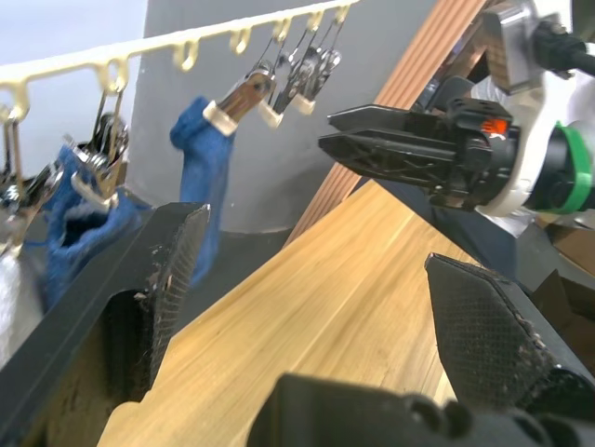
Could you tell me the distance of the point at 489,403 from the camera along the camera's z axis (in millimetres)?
72

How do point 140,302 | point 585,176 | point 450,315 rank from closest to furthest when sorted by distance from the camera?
point 140,302 < point 450,315 < point 585,176

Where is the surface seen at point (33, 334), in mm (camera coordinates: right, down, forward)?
(-39, 17, 55)

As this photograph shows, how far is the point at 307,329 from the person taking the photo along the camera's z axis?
1.326 feet

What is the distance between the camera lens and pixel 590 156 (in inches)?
7.17

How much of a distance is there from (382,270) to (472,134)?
0.335 metres

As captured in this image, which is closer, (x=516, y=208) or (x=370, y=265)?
(x=516, y=208)

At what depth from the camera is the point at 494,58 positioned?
0.171 meters

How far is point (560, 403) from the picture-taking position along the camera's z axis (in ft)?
0.198

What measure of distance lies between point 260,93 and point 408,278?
0.374 m

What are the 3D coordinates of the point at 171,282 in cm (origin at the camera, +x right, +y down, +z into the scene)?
(-2.3, 1.1, 6.9)

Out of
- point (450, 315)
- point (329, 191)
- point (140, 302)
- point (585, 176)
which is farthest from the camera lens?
point (329, 191)

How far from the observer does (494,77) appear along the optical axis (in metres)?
0.180

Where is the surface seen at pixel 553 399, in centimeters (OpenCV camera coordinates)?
(4.4, 3.0, 6.1)

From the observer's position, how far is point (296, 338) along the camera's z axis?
0.393m

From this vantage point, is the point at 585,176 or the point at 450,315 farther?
the point at 585,176

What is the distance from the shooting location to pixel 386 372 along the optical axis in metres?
0.395

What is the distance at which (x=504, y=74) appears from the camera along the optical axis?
0.169 metres

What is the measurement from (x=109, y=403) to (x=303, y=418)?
0.043m

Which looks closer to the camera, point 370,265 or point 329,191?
point 370,265

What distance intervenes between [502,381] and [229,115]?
0.635 feet

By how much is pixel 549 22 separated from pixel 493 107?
0.142ft

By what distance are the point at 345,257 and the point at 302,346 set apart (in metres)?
0.154
